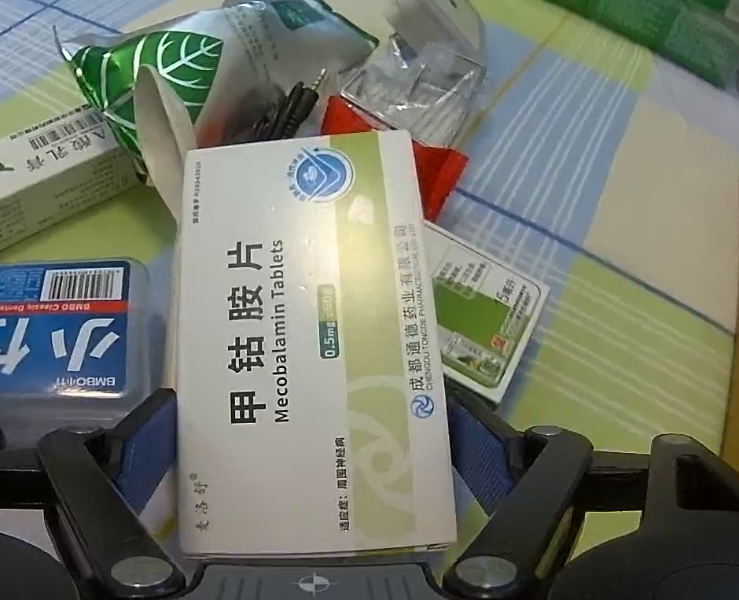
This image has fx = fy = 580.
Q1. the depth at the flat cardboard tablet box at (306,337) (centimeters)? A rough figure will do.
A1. 15 cm

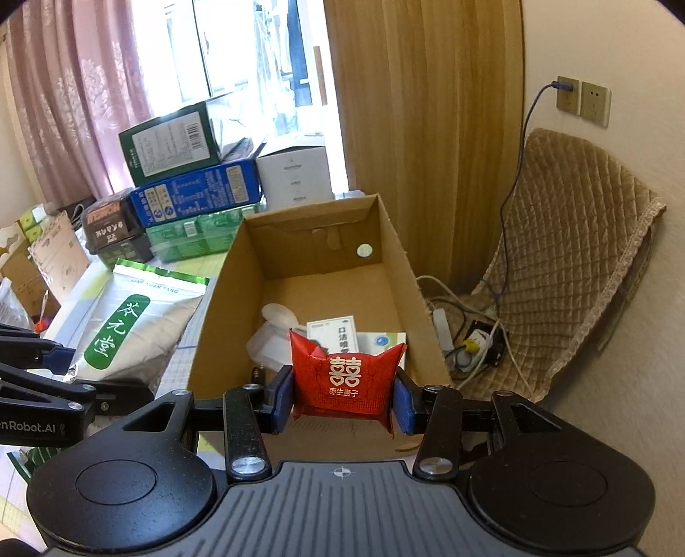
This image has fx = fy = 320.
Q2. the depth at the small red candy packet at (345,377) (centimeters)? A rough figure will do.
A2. 12 cm

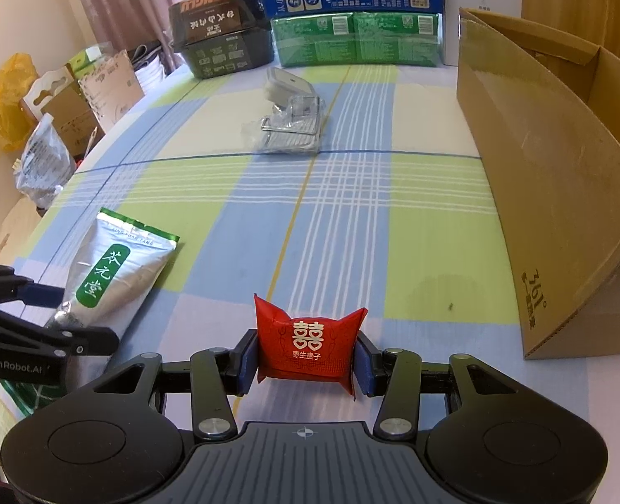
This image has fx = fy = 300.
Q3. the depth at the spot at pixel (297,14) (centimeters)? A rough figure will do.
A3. 38 cm

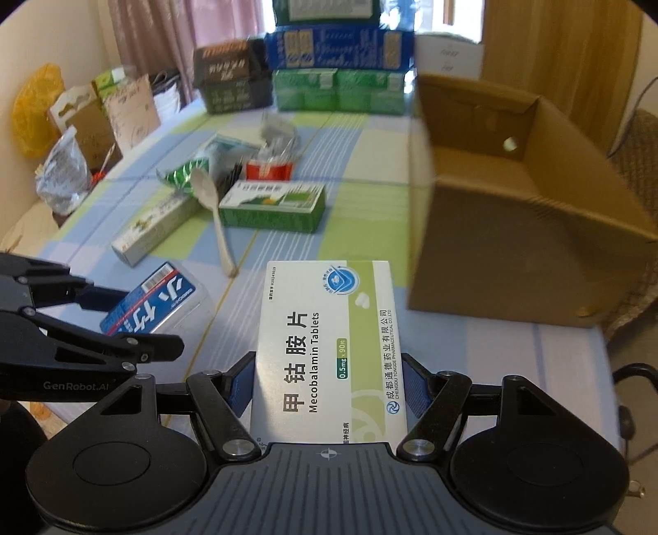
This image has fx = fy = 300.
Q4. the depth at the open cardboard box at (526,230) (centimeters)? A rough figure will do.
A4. 17 cm

